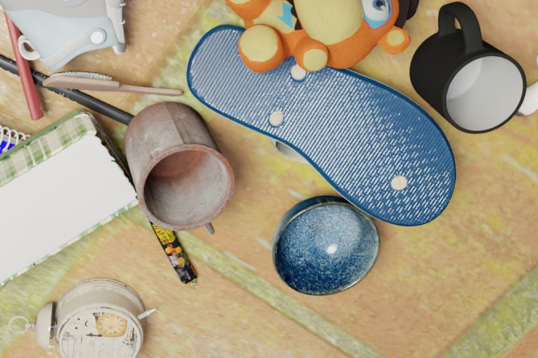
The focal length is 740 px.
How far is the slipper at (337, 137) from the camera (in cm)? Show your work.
Edges: (205, 34), (450, 197)
Real size across the view ≈ 29.3 cm
Size in the image = √((450 − 205)² + (197 − 34)²) = 294 px
Distance = focal length × real size ÷ size in the image = 740 × 29.3 ÷ 294 = 73.7 cm
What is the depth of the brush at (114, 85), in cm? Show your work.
Edges: (42, 81), (180, 90)
Real size across the view ≈ 13.1 cm
Size in the image = √((180 − 42)² + (90 − 81)²) = 138 px
Distance = focal length × real size ÷ size in the image = 740 × 13.1 ÷ 138 = 70.2 cm
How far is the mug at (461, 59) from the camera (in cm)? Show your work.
Edges: (438, 13), (519, 108)
Real size across the view ≈ 11.8 cm
Size in the image = √((519 − 438)² + (108 − 13)²) = 125 px
Distance = focal length × real size ÷ size in the image = 740 × 11.8 ÷ 125 = 69.9 cm
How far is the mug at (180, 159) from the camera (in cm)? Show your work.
Edges: (175, 101), (175, 231)
Real size across the view ≈ 12.6 cm
Size in the image = 231 − 101 = 130 px
Distance = focal length × real size ÷ size in the image = 740 × 12.6 ÷ 130 = 71.7 cm
